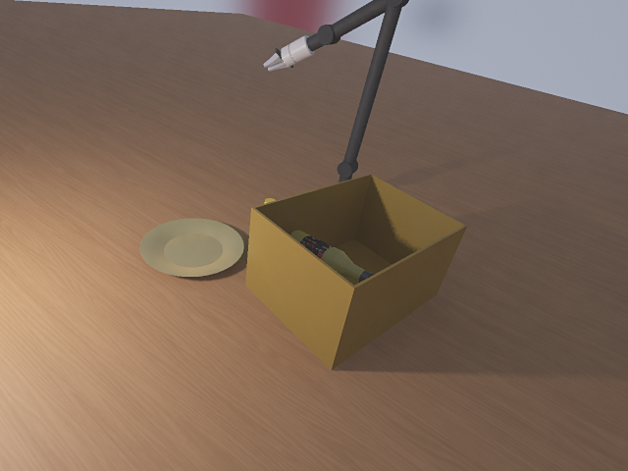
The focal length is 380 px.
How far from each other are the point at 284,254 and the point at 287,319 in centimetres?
15.7

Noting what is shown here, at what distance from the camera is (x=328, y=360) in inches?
30.15

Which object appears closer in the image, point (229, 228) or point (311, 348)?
point (311, 348)

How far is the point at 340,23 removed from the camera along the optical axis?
1.134 meters

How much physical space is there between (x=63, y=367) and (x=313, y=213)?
601 mm

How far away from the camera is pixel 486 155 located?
6.787 ft

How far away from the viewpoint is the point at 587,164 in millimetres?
2226

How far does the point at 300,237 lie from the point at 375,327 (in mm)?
261

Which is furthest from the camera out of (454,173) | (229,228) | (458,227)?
(454,173)

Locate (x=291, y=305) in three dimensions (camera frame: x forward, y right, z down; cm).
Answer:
(80.7, -4.6, 14.7)

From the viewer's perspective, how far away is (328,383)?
744 mm

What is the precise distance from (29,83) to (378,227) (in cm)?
189.8

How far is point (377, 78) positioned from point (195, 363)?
91.7 centimetres

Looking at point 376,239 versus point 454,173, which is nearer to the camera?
point 376,239

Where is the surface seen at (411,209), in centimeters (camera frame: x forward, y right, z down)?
(99.4, 25.2, -6.7)

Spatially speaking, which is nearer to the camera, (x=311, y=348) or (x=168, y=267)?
(x=311, y=348)

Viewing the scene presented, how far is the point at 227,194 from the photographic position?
128.5 centimetres

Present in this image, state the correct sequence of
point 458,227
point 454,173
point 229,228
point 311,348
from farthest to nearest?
point 454,173 → point 229,228 → point 458,227 → point 311,348

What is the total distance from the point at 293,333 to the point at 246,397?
0.180 m

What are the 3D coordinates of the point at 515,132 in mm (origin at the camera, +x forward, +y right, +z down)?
(2569, 1347, -685)

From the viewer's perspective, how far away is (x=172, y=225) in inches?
41.93

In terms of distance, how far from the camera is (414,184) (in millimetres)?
1594

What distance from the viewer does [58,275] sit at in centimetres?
86.6
